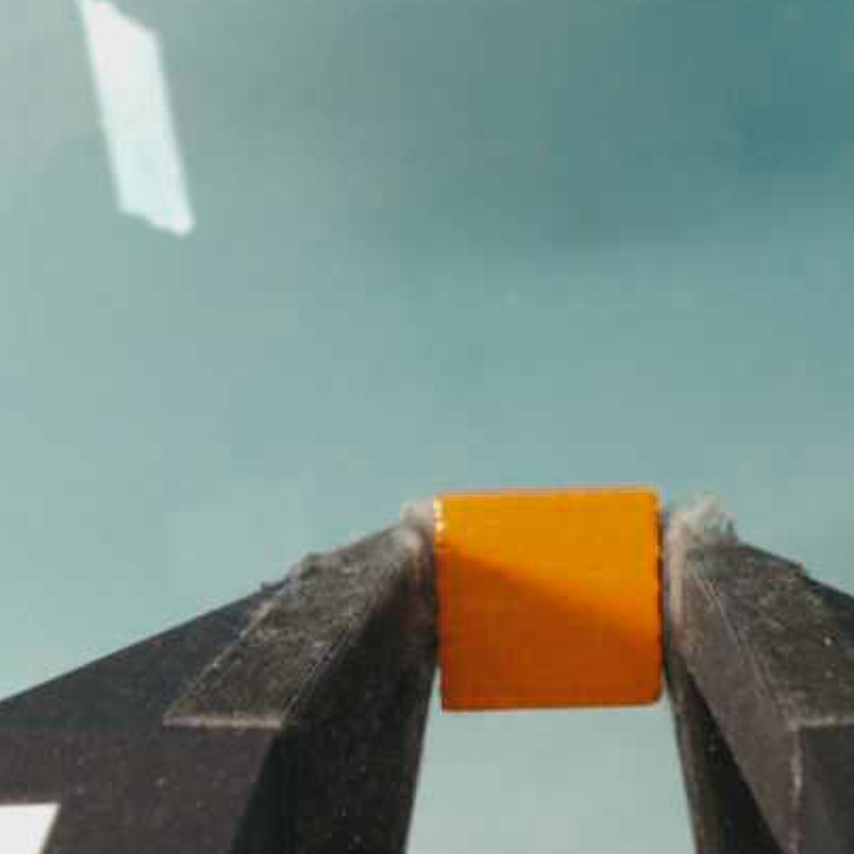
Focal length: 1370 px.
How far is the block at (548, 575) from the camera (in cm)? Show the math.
Real size ≈ 2.4 cm
Endpoints: (546, 491), (553, 709)
Size in the image = √((553 - 546)² + (709 - 491)²) = 218 px
Depth = focal length × real size / size in the image = 1370 × 2.4 / 218 = 15.1 cm
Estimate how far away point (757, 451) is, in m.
0.246
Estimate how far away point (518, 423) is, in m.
0.246
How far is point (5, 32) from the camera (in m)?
0.238
